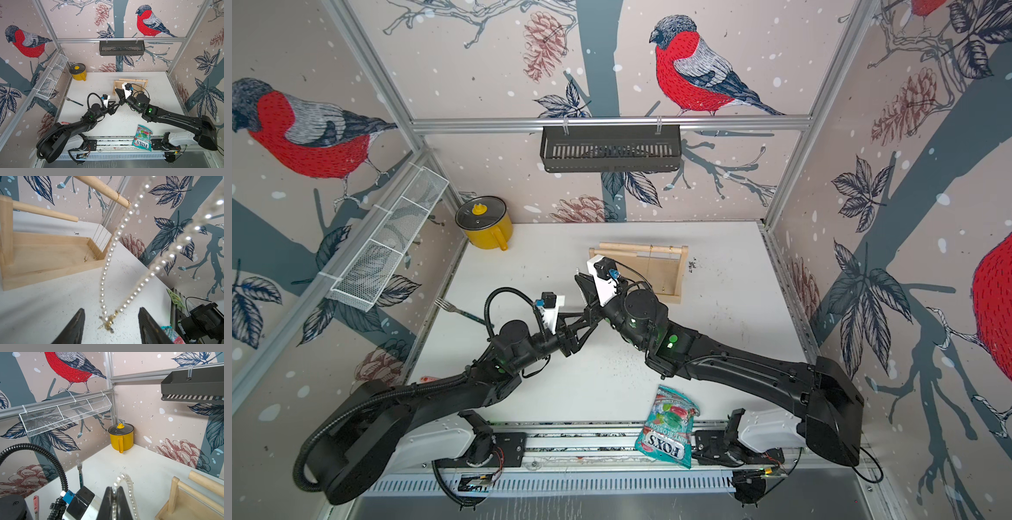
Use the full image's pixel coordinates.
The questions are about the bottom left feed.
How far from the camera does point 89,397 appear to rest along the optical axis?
60.7cm

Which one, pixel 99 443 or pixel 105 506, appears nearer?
pixel 105 506

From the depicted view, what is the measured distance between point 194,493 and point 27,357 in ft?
2.427

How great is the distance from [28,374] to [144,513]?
2.287 ft

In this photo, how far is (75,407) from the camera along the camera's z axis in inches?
22.87

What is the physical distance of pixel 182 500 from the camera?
411 millimetres

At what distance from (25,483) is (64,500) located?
1.757 ft

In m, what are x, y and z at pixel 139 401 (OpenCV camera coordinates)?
(0.170, -0.201, 0.657)

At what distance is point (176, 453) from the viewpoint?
0.606 meters

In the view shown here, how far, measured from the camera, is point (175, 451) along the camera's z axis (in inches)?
23.85

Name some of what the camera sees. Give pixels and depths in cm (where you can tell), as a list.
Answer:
- fork (79, 470): 60.7 cm
- stand (186, 513): 37.4 cm
- necklace (129, 482)

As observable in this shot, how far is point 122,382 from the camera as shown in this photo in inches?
27.21

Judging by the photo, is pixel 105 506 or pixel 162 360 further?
pixel 162 360

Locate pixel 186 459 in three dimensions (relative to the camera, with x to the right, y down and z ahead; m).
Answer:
(0.401, 0.117, 0.574)

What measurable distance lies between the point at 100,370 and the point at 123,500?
2.439 feet

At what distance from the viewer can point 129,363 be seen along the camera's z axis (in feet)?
1.989

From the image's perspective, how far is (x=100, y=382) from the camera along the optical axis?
2.289 feet

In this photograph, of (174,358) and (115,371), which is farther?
(115,371)
